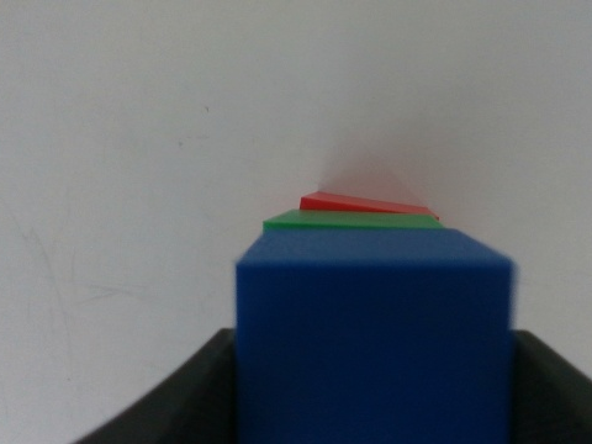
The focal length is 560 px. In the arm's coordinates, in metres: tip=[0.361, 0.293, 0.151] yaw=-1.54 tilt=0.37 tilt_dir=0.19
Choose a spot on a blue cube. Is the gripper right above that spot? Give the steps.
Blue cube: pixel (373, 334)
Spot straight below the gripper: (365, 375)
Error right in the image ~ 0.001 m
Error up in the image ~ 0.012 m
Image right, in the arm's axes = (cos(yaw), sin(yaw)) = (cos(-1.54), sin(-1.54)) = (0.031, -1.000)
Image up, in the arm's axes = (-sin(yaw), cos(yaw)) = (1.000, 0.031)
Move = error right * image right + error up * image up = 0.001 * (0.031, -1.000) + 0.012 * (1.000, 0.031) = (0.012, -0.001) m
Goal = tip + move = (0.361, 0.293) + (0.012, -0.001) = (0.373, 0.292) m
Length of the move = sqrt(0.012**2 + (-0.001)**2) = 0.012 m
Lined up (within 0.02 m)? 0.012 < 0.02, so yes
